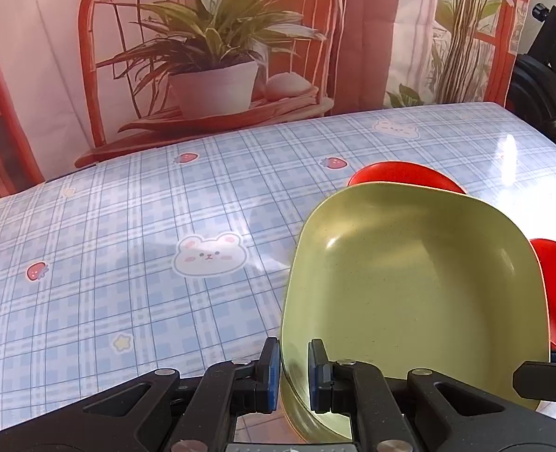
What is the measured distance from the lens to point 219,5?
413 millimetres

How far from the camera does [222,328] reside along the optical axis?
0.25m

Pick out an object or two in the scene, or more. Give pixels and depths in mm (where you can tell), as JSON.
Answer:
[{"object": "red bowl", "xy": [406, 179]}, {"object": "raised green plate", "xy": [415, 293], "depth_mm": 190}]

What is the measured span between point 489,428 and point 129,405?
84 mm

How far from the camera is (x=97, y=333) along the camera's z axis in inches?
9.58

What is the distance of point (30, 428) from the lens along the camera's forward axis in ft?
0.17

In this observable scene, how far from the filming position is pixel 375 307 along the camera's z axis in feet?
0.61

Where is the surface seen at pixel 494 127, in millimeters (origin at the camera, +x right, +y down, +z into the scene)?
(355, -173, 485)

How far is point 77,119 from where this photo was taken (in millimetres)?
446

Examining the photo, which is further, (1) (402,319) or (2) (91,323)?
(2) (91,323)

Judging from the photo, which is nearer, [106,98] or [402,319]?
[402,319]

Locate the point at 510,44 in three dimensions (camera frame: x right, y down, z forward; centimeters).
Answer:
(51.9, -43.3, 58.4)

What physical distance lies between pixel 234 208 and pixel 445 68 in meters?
0.56

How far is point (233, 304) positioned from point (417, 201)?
0.15 metres

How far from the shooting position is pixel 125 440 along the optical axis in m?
0.06

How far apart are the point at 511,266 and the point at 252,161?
0.970ft

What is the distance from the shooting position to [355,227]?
0.21 m

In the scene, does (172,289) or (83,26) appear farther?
(83,26)
